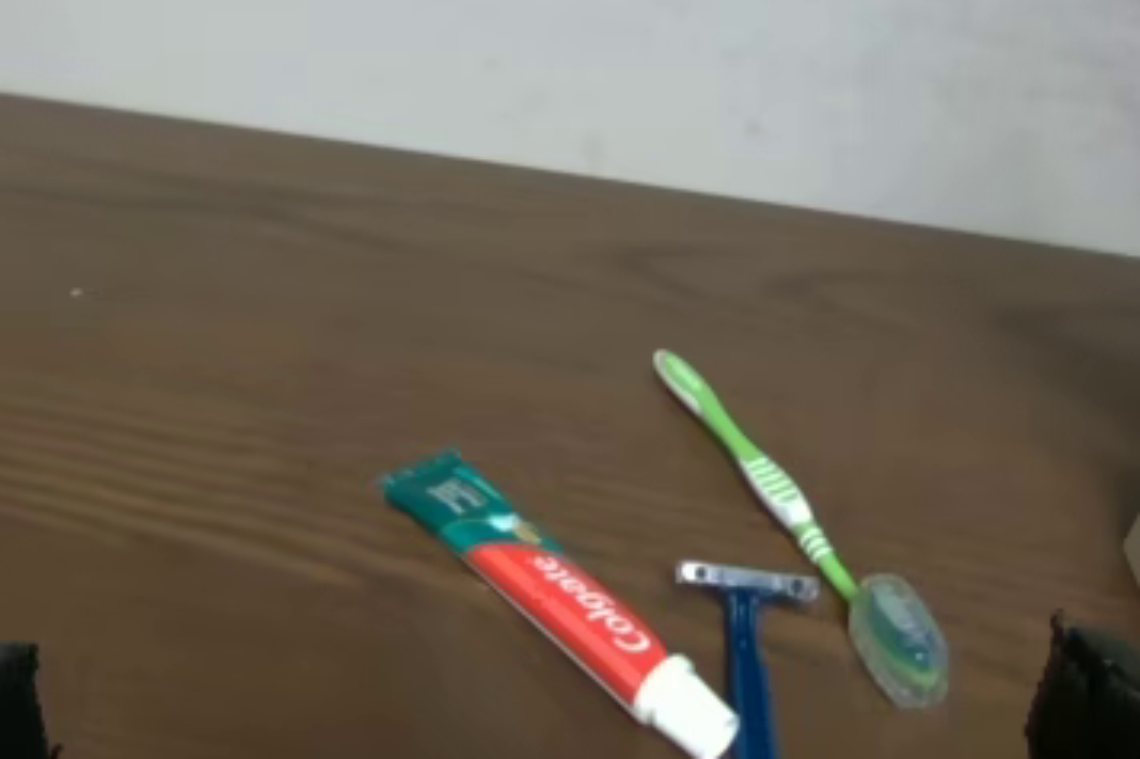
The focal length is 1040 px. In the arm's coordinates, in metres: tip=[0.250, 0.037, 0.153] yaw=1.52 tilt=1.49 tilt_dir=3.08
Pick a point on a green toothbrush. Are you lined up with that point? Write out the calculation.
Green toothbrush: at (891, 626)
Spot straight below the gripper: below the image
Offset right in the image ≈ 0.130 m
Offset up in the image ≈ 0.157 m
Image right, in the arm's axes = (cos(yaw), sin(yaw)) = (cos(1.52), sin(1.52)) = (0.051, 0.999)
Image up, in the arm's axes = (-sin(yaw), cos(yaw)) = (-0.999, 0.051)
Move = offset right · image right + offset up · image up = 0.130 · (0.051, 0.999) + 0.157 · (-0.999, 0.051) = (-0.150, 0.138) m
Goal = tip + move = (0.250, 0.037) + (-0.150, 0.138) = (0.100, 0.175) m
Length of the move = √((-0.150)² + 0.138²) = 0.204 m
Lined up (within 0.02 m)? 0.204 ≥ 0.02, so no
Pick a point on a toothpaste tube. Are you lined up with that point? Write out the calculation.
Toothpaste tube: at (443, 494)
Spot straight below the gripper: below the image
Offset right in the image ≈ -0.008 m
Offset up in the image ≈ 0.208 m
Image right, in the arm's axes = (cos(yaw), sin(yaw)) = (cos(1.52), sin(1.52)) = (0.051, 0.999)
Image up, in the arm's axes = (-sin(yaw), cos(yaw)) = (-0.999, 0.051)
Move = offset right · image right + offset up · image up = -0.008 · (0.051, 0.999) + 0.208 · (-0.999, 0.051) = (-0.208, 0.003) m
Goal = tip + move = (0.250, 0.037) + (-0.208, 0.003) = (0.042, 0.040) m
Length of the move = √((-0.208)² + 0.003²) = 0.208 m
Lined up (within 0.02 m)? 0.208 ≥ 0.02, so no
